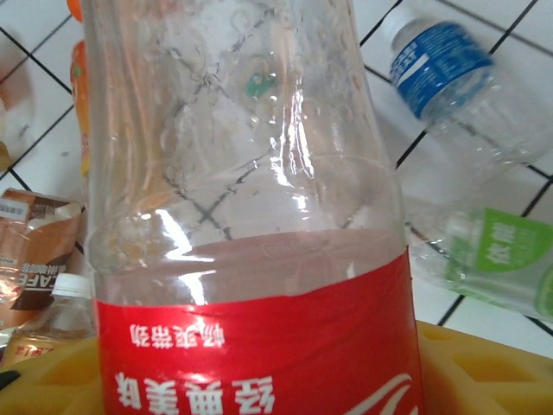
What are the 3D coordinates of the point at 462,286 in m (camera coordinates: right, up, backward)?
(0.119, -0.048, -0.215)

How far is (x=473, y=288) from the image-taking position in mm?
211

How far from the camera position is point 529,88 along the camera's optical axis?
0.29 meters

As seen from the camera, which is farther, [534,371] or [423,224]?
[423,224]

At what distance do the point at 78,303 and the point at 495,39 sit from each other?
0.42 m

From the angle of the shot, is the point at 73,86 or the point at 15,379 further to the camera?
the point at 73,86

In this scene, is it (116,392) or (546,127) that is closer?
(116,392)

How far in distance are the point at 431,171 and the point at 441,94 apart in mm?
64

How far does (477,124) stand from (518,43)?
8.9cm

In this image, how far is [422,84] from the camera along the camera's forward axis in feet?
0.82

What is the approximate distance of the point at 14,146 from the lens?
355mm

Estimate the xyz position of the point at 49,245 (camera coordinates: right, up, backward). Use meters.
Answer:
(-0.182, -0.028, -0.271)

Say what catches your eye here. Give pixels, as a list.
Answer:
- clear red-label bottle (251, 216)

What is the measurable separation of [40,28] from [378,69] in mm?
390

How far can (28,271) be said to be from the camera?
262 mm

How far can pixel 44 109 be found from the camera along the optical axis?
0.36 meters

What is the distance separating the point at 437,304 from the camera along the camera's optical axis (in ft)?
0.83

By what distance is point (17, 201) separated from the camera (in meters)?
0.26
